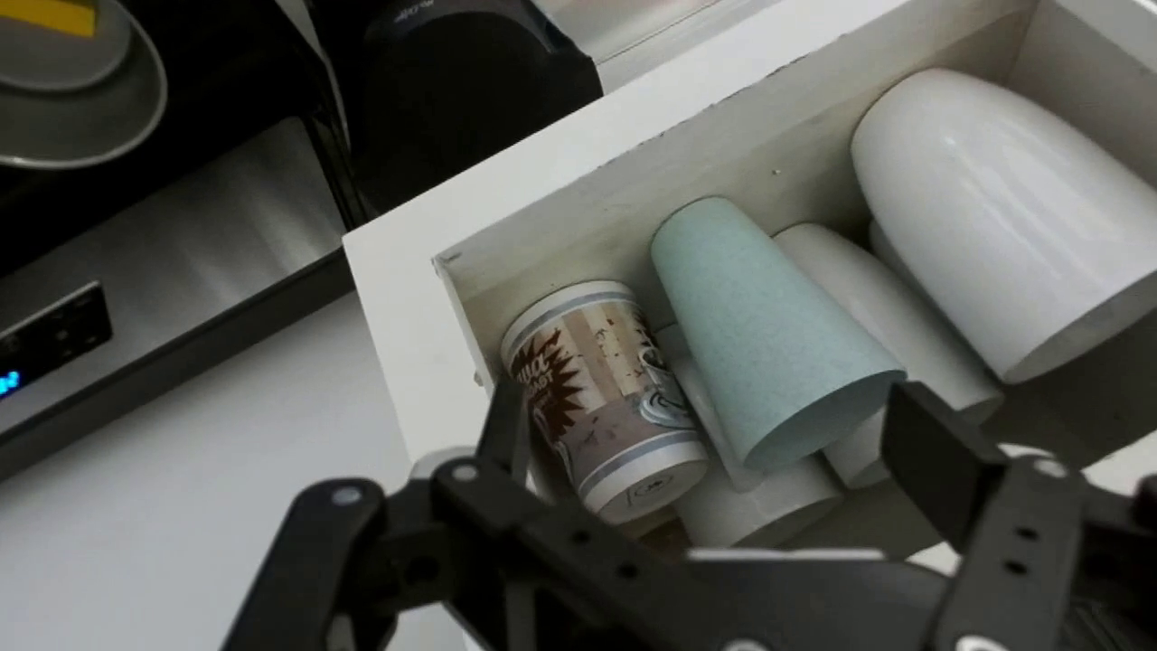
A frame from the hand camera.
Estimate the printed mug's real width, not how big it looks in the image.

75 mm

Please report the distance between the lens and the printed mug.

338 mm

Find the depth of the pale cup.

303 mm

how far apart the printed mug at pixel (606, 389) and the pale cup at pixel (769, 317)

89 mm

